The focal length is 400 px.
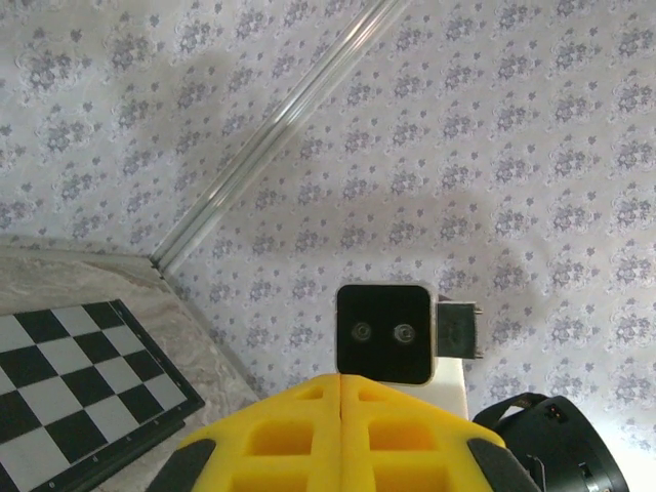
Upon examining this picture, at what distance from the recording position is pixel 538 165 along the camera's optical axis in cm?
64.4

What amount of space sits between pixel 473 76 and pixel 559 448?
2.085ft

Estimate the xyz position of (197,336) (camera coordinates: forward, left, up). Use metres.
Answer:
(0.665, 0.225, -0.149)

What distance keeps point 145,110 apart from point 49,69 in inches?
5.09

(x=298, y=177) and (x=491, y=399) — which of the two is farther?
(x=298, y=177)

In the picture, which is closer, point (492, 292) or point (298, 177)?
point (492, 292)

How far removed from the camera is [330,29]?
689mm

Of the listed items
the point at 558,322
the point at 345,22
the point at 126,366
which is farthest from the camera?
the point at 345,22

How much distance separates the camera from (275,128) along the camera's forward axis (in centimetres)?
75.1

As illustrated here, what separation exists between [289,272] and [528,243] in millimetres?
411

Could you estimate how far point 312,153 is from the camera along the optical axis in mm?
753

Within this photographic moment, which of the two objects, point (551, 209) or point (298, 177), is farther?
point (298, 177)

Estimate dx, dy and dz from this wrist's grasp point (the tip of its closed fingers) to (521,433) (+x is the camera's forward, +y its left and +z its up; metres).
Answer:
(0.120, -0.099, -0.065)

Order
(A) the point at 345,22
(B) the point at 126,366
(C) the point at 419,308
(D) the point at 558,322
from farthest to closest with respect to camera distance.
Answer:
(A) the point at 345,22 > (D) the point at 558,322 > (B) the point at 126,366 > (C) the point at 419,308

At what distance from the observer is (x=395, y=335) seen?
16.8 cm

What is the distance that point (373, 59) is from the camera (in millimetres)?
733

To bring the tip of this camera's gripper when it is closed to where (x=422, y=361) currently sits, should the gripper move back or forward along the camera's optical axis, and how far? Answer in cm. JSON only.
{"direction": "forward", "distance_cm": 7.0}

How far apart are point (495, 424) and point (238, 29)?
22.24 inches

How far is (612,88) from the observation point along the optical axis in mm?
623

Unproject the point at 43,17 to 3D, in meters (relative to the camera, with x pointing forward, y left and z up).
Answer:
(0.385, 0.280, 0.221)

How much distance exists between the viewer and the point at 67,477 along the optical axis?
31.1 cm

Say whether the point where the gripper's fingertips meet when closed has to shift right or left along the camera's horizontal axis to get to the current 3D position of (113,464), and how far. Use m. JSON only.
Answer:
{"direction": "left", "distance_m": 0.194}

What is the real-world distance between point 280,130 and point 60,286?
1.446ft

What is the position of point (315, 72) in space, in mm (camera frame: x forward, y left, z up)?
(735, 33, 320)

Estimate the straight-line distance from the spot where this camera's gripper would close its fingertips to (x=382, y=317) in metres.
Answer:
0.080

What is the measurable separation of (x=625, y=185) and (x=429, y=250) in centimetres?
31.0

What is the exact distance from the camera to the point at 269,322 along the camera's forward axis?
2.468 feet
